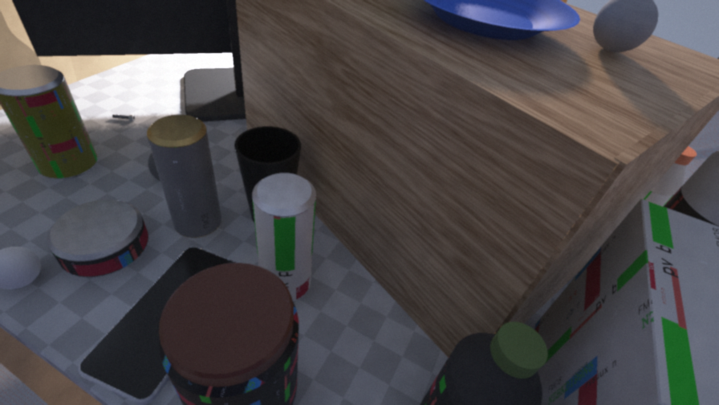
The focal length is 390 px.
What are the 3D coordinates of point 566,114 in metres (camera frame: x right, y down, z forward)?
(0.122, -0.052, 0.230)

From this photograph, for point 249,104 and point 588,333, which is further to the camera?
point 249,104

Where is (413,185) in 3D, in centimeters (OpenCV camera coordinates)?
(4.5, -1.4, 32.6)

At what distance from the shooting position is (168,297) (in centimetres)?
38.1

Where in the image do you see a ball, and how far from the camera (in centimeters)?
(18, 267), 35.8 centimeters

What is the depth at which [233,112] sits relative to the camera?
0.626m

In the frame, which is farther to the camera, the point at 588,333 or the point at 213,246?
the point at 213,246

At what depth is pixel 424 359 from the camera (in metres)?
0.376

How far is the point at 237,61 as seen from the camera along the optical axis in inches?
24.39

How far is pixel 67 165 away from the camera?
0.475 metres

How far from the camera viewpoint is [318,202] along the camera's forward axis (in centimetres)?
47.8

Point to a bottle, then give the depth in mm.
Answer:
(492, 370), 242 mm

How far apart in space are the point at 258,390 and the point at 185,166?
0.744 feet

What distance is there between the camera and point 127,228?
402mm

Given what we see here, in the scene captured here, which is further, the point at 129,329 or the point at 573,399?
the point at 129,329

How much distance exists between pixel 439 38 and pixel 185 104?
1.564ft

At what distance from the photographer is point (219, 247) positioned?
44.2 cm

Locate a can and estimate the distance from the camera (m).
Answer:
(98,238), 0.389 m

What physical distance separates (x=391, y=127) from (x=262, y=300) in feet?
0.550

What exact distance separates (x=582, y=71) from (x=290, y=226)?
24.9cm
